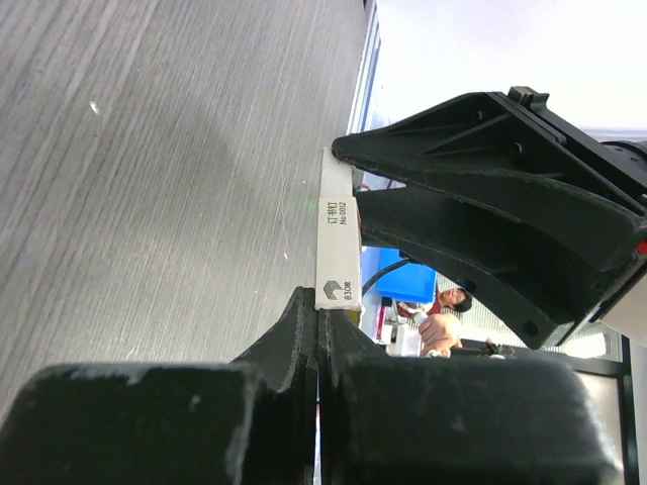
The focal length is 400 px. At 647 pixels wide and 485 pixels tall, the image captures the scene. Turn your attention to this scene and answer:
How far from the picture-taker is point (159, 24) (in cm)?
15.4

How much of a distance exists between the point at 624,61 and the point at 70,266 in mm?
720

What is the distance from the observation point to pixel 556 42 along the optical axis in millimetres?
552

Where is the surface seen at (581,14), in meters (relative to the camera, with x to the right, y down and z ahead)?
(0.333, -0.298, 0.508)

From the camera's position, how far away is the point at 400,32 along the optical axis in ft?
1.91

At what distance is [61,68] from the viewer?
0.383ft

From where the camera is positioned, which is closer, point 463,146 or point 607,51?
point 463,146

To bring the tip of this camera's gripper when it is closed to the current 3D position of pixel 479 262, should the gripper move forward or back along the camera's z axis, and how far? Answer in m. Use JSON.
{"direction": "forward", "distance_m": 0.034}

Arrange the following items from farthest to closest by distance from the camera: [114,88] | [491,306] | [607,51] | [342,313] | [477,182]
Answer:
[607,51] → [491,306] → [477,182] → [114,88] → [342,313]

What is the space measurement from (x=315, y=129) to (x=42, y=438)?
1.120 ft

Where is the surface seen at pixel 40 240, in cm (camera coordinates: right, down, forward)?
(-8.4, -0.1, 11.6)

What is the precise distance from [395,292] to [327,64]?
51.3 centimetres

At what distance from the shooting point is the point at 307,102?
32.4 centimetres

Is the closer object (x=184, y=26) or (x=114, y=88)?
(x=114, y=88)

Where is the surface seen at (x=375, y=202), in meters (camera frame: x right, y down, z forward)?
(0.026, -0.022, 0.205)

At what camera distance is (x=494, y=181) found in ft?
0.51

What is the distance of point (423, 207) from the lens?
0.21m

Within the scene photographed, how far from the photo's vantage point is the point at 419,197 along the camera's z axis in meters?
0.21

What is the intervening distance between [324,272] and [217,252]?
0.10 metres

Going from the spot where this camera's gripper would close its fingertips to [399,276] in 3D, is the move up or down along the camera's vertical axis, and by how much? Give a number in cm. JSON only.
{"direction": "down", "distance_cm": 4.4}

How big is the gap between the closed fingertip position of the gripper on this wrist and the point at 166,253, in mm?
70

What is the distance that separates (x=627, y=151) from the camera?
7.22 inches

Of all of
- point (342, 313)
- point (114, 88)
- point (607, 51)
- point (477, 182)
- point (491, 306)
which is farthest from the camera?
point (607, 51)

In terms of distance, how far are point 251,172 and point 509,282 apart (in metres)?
0.15

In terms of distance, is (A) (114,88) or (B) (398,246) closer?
(A) (114,88)

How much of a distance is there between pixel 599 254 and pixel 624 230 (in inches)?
0.46

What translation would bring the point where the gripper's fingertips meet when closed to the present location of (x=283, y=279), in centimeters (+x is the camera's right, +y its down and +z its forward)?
(-2.9, 0.9, 16.2)
